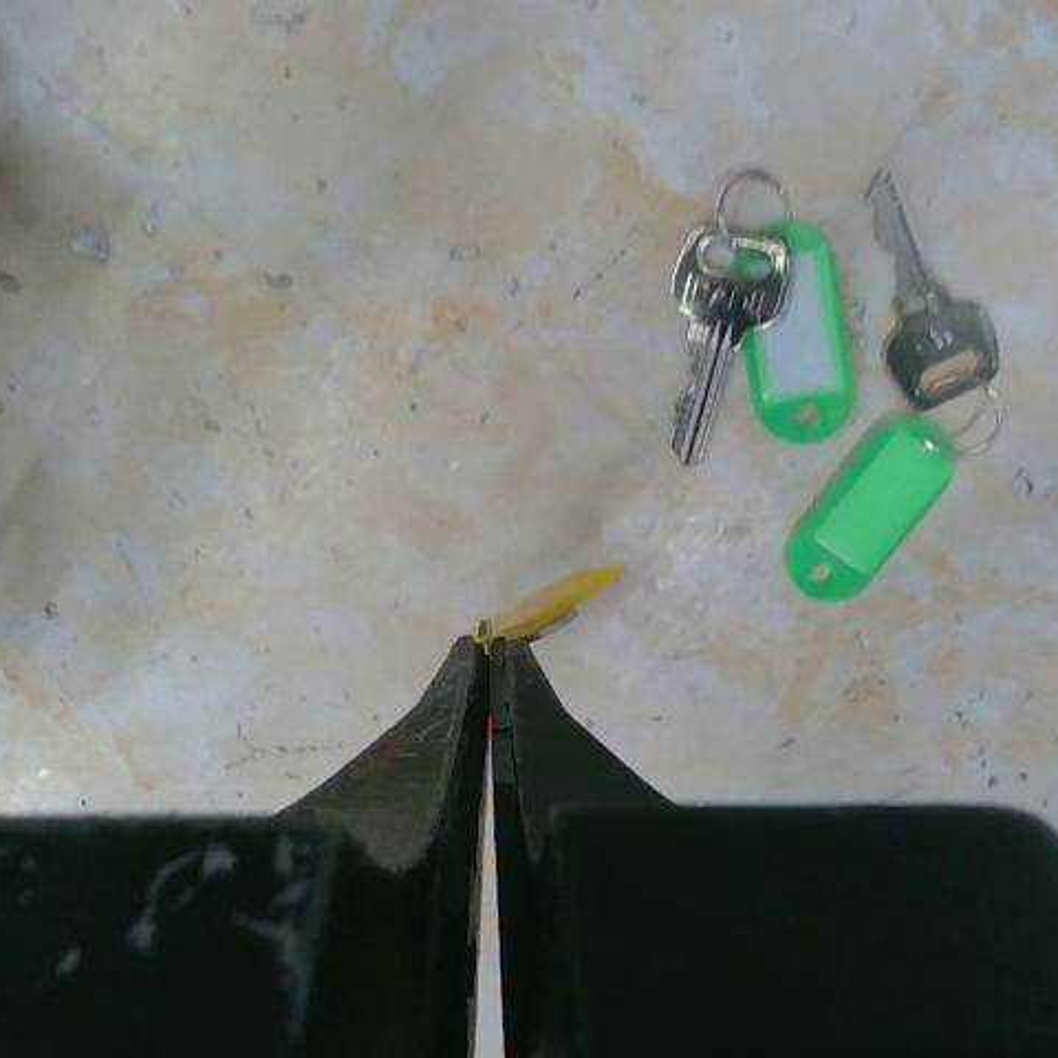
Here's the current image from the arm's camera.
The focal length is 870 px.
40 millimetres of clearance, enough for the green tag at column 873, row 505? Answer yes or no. Yes
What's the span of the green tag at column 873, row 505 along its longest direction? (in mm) 49 millimetres end to end.
